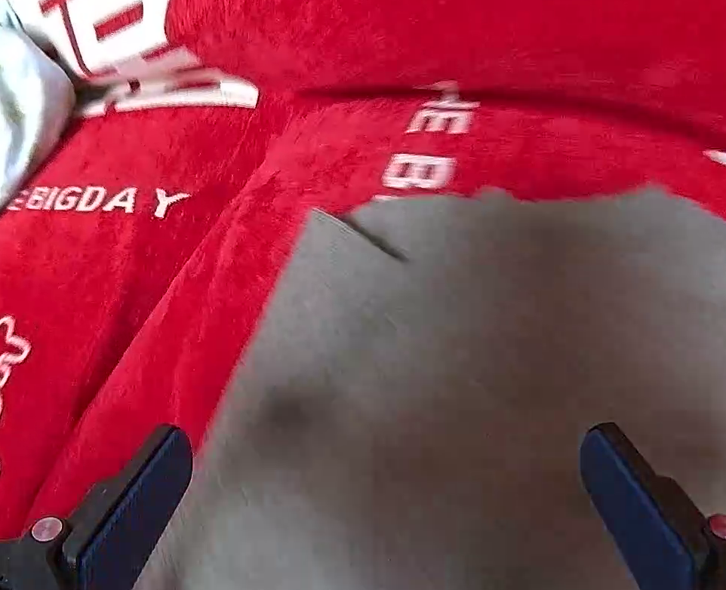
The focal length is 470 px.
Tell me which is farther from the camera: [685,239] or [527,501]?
[685,239]

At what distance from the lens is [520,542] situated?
0.410 ft

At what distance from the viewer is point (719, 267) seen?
152mm

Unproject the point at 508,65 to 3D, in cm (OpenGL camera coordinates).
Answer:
(7.0, 11.3, -20.0)

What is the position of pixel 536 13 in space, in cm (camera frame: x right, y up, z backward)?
(7.3, 12.2, -16.3)

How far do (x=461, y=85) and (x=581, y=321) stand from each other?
6.01 inches

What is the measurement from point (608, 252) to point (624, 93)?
8.5 cm

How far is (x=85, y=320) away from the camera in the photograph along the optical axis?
276 mm

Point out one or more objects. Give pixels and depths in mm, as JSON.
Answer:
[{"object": "garment", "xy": [511, 424], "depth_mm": 148}]

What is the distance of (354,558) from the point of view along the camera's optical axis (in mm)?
133

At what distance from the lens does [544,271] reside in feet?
0.568

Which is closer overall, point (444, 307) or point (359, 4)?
point (444, 307)

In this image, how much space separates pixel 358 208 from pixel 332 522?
142 millimetres

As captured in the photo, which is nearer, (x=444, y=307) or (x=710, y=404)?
(x=710, y=404)

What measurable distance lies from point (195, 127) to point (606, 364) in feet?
1.153

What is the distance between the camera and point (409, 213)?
206mm

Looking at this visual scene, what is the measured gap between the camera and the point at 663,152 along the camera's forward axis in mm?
199

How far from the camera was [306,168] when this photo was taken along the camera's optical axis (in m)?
0.279
